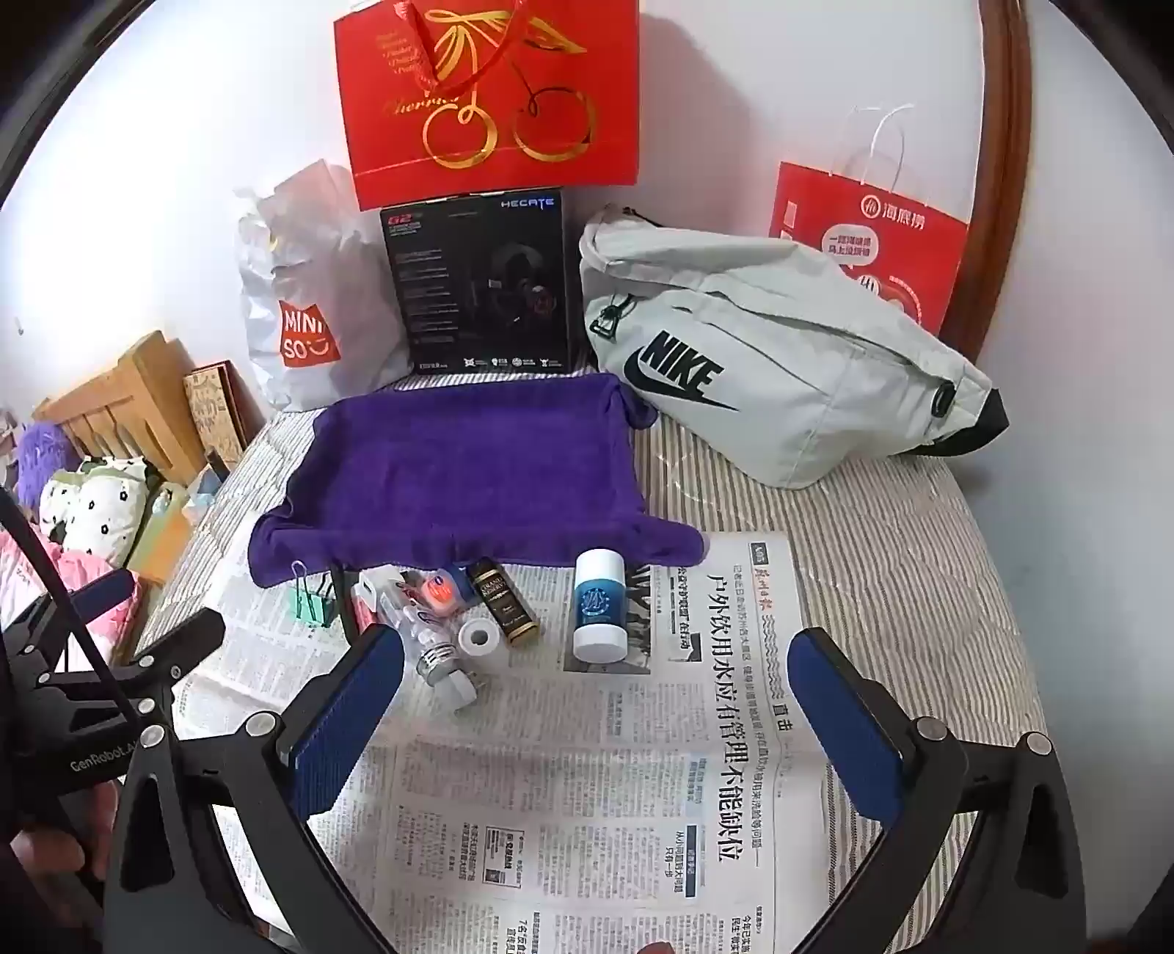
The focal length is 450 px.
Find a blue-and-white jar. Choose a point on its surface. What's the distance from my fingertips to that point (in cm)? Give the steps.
Where the fingertips would meet: pixel (600, 623), depth ≈ 12.9 cm
Blue-and-white jar: pixel (599, 600), depth ≈ 29.4 cm
Forward = object depth - fingertip depth = 29.4 - 12.9 = 16.5 cm
Right of the fingertips ≈ 0.1 cm
Down from the fingertips ≈ 3.0 cm
Distance = sqrt(forward^2 + right^2 + down^2) = sqrt(16.5^2 + 0.1^2 + 3.0^2) = 16.8 cm
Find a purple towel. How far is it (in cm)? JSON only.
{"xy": [468, 470], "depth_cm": 42.4}
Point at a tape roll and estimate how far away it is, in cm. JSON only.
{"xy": [480, 638], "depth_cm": 28.9}
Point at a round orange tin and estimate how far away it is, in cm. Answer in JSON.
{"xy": [440, 591], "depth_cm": 31.6}
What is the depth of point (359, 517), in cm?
38.6
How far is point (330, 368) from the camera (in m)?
0.461
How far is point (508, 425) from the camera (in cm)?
46.7
